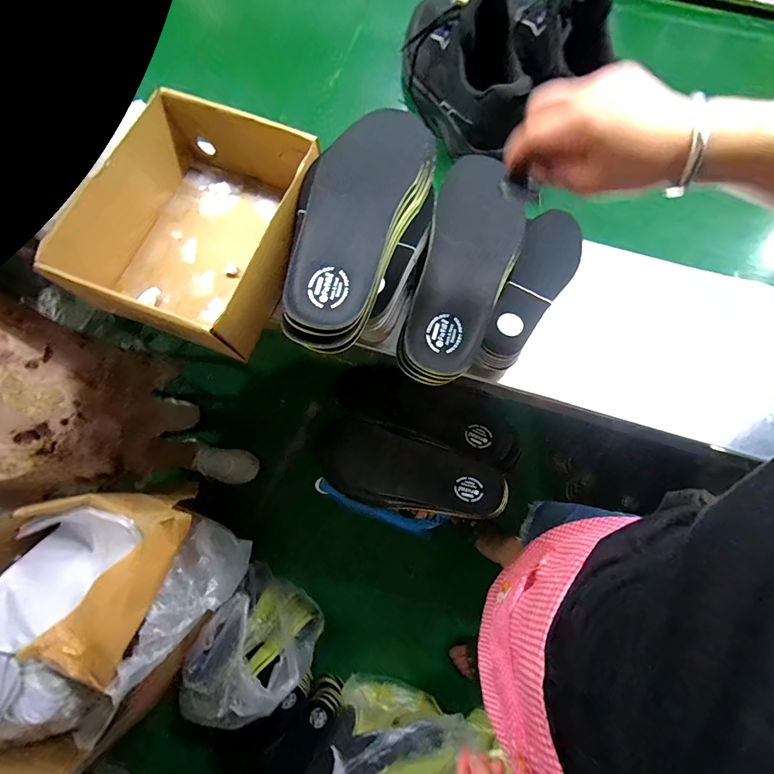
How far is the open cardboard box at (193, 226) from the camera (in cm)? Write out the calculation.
Endpoints: (53, 223), (277, 306)
Actual size ≈ 29.1 cm
Size in the image = √((277 − 53)² + (306 − 223)²) = 239 px
Focal length ≈ 380 px
Depth = focal length × actual size / size in the image = 380 × 29.1 / 239 = 46.3 cm
